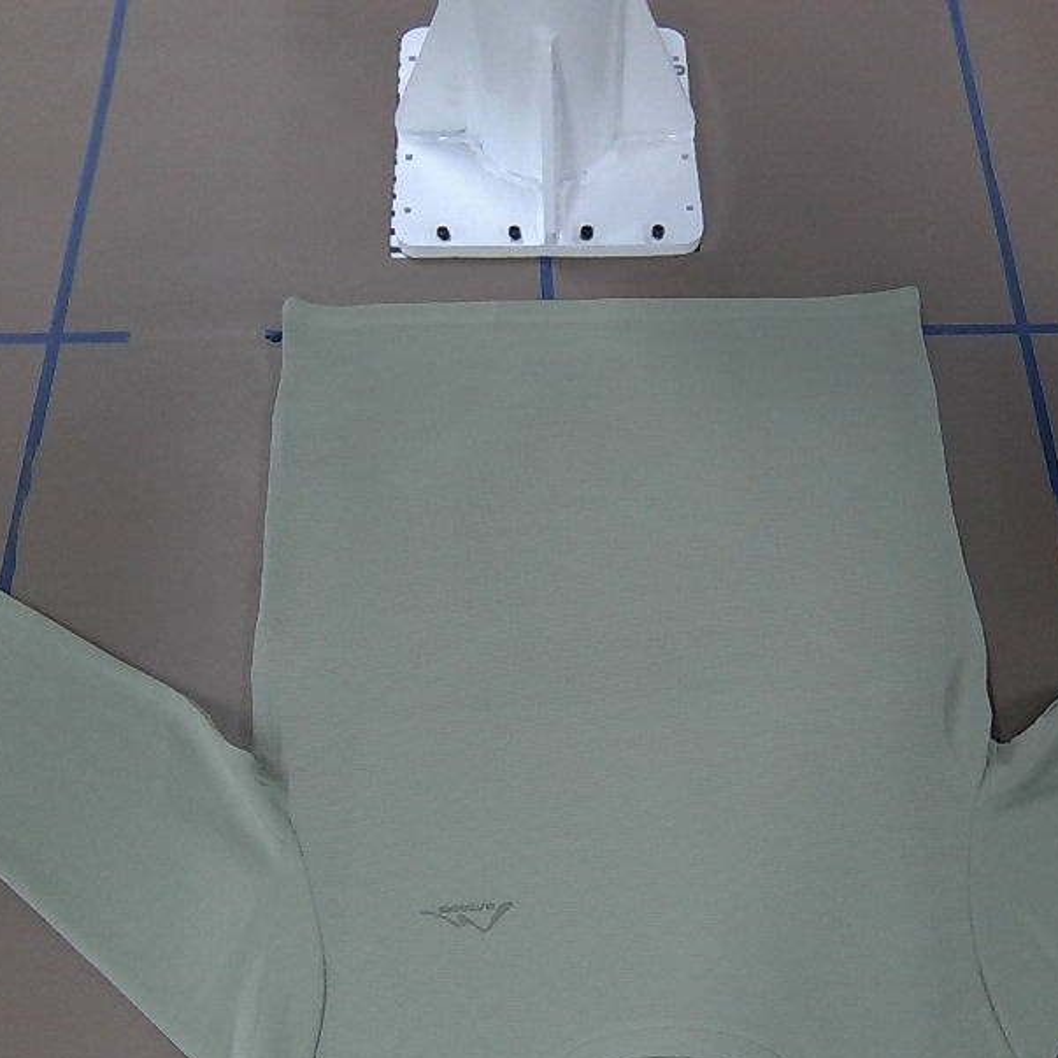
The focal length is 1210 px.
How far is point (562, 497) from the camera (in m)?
0.918
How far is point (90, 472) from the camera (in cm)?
92.6
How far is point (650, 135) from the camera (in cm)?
106.5
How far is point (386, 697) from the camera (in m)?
0.853
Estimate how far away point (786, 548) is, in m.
0.921
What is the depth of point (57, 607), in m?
0.878
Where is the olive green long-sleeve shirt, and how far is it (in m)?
(621, 706), 0.860 m
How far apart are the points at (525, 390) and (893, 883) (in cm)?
46.7
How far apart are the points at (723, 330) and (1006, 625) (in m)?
0.335
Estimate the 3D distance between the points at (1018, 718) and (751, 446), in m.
0.292
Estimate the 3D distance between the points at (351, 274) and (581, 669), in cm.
41.1
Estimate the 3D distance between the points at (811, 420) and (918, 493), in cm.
10.5
